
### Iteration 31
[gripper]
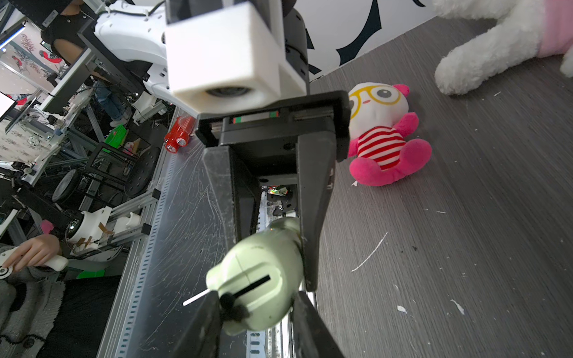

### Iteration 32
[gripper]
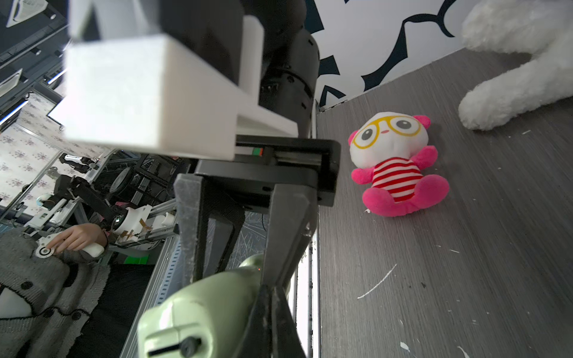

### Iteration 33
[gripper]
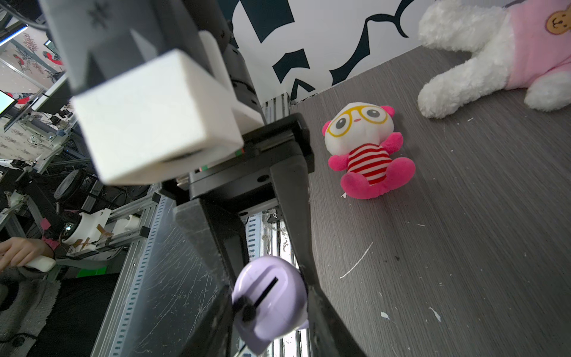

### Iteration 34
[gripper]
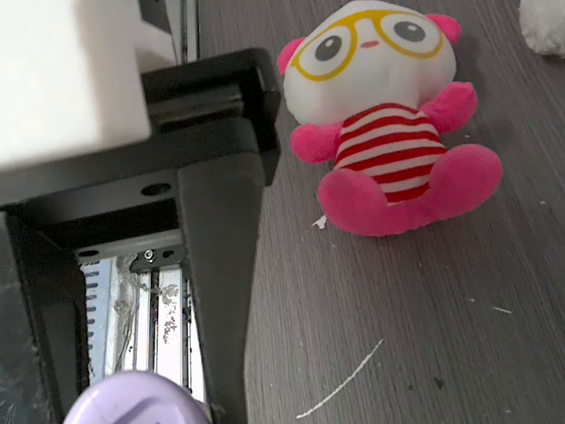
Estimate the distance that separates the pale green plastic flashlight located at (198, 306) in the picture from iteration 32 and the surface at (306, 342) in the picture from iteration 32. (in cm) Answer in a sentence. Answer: The vector from the pale green plastic flashlight located at (198, 306) in the picture from iteration 32 to the surface at (306, 342) in the picture from iteration 32 has a length of 32.6 cm.
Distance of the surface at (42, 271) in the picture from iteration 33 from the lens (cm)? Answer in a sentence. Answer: The picture puts the surface at (42, 271) in the picture from iteration 33 at a depth of 68.0 cm.
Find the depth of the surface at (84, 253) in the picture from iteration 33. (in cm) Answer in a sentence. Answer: The surface at (84, 253) in the picture from iteration 33 lies at roughly 70.5 cm from the camera.
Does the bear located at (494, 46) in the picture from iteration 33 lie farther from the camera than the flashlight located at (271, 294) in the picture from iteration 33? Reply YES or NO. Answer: YES
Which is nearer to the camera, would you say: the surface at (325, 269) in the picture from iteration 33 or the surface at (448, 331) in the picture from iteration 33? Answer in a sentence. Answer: Looking at the surface at (325, 269) in the picture from iteration 33 and the surface at (448, 331) in the picture from iteration 33, what sits nearer the lens is the surface at (448, 331) in the picture from iteration 33.
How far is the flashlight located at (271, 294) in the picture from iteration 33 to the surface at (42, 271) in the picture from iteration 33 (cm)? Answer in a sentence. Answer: From the flashlight located at (271, 294) in the picture from iteration 33 to the surface at (42, 271) in the picture from iteration 33 it is 101.3 cm.
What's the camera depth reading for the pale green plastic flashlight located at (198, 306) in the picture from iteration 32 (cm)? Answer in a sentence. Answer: The camera sees the pale green plastic flashlight located at (198, 306) in the picture from iteration 32 at a depth of 8.1 cm.
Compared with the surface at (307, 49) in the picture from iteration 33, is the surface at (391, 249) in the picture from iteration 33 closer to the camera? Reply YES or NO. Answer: YES
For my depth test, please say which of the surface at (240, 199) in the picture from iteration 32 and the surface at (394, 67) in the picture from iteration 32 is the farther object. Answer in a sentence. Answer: In terms of distance to the camera, between the surface at (240, 199) in the picture from iteration 32 and the surface at (394, 67) in the picture from iteration 32 the larger belongs to the surface at (394, 67) in the picture from iteration 32.
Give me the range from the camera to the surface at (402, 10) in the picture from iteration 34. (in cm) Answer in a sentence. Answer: The surface at (402, 10) in the picture from iteration 34 is at a depth of 42.2 cm.
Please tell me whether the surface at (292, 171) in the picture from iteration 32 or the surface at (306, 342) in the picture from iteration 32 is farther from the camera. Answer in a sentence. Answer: Of the two, the surface at (292, 171) in the picture from iteration 32 and the surface at (306, 342) in the picture from iteration 32, the farther is the surface at (306, 342) in the picture from iteration 32.
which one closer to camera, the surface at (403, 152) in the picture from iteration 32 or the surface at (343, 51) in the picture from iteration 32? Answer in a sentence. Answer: Of the surface at (343, 51) in the picture from iteration 32 and the surface at (403, 152) in the picture from iteration 32, the one nearer the lens is the surface at (403, 152) in the picture from iteration 32.
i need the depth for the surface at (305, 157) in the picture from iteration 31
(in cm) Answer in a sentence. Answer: From where the picture was taken, the surface at (305, 157) in the picture from iteration 31 is about 13.0 cm away.
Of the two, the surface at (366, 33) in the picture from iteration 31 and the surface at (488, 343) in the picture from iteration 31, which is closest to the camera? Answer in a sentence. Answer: Between the surface at (366, 33) in the picture from iteration 31 and the surface at (488, 343) in the picture from iteration 31, the one closer to the camera is the surface at (488, 343) in the picture from iteration 31.
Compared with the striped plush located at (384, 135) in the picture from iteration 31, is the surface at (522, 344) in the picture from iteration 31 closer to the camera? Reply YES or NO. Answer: YES
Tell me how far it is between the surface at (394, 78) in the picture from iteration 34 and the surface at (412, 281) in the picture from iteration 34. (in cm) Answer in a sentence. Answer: The estimated distance from the surface at (412, 281) in the picture from iteration 34 to the surface at (394, 78) in the picture from iteration 34 is 13.8 cm.
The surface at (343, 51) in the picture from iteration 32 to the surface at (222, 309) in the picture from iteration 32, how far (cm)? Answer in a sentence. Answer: The direct distance between the surface at (343, 51) in the picture from iteration 32 and the surface at (222, 309) in the picture from iteration 32 works out to 62.6 cm.
